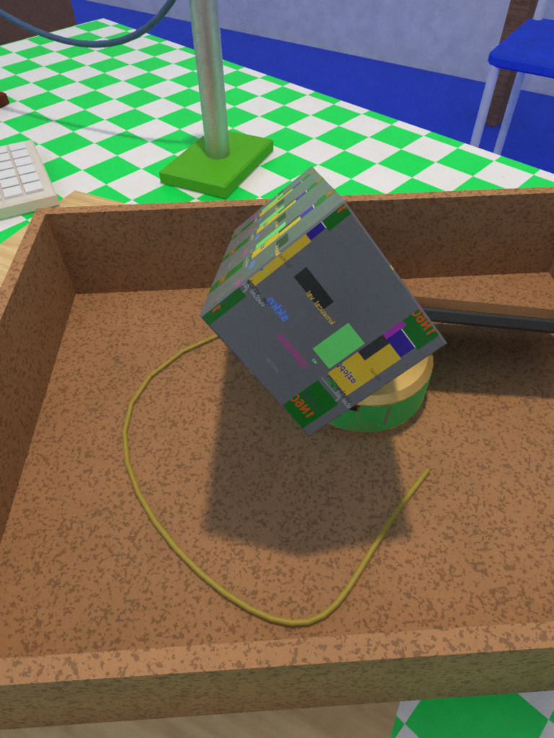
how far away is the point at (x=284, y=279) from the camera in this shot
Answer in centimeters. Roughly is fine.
20
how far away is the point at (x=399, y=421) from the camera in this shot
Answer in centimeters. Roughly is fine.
33
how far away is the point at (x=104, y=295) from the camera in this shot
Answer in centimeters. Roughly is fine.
42
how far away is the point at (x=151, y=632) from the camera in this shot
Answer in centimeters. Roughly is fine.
26
